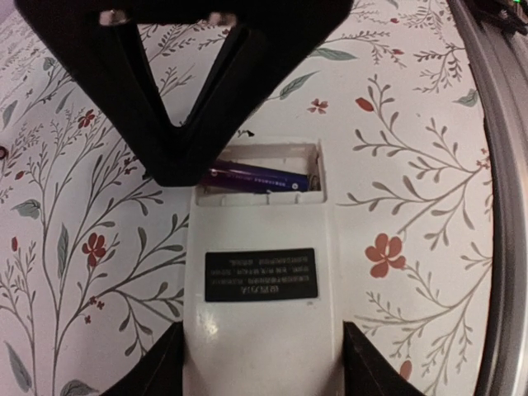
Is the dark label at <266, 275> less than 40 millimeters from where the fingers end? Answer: Yes.
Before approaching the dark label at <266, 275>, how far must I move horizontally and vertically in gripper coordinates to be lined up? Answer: Right 1 millimeter; up 25 millimeters.
